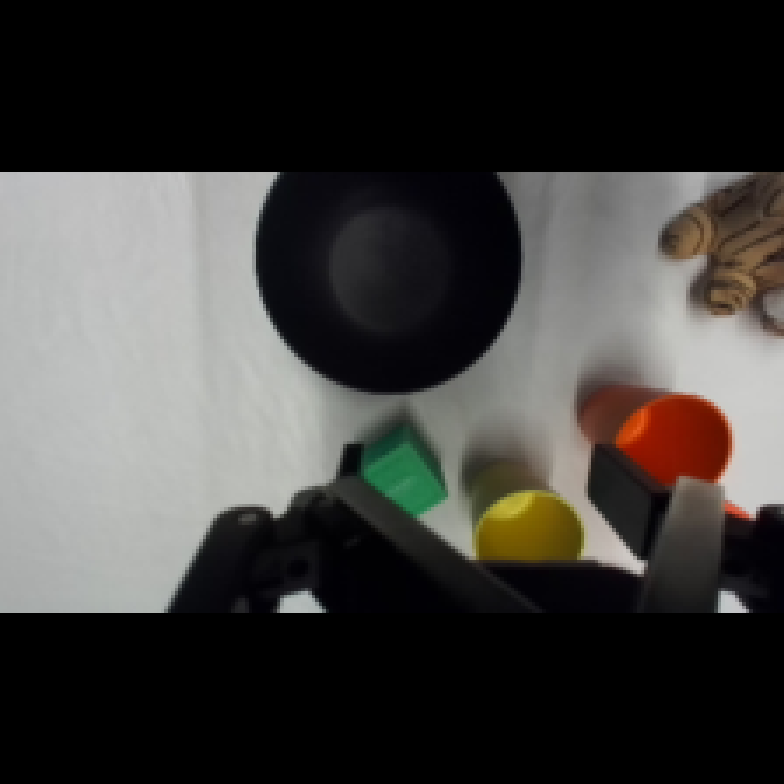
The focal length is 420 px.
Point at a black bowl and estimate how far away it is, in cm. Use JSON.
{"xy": [376, 281], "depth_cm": 33.6}
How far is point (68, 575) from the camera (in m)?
0.404
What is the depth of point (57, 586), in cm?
40.8
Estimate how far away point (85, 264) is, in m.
0.339
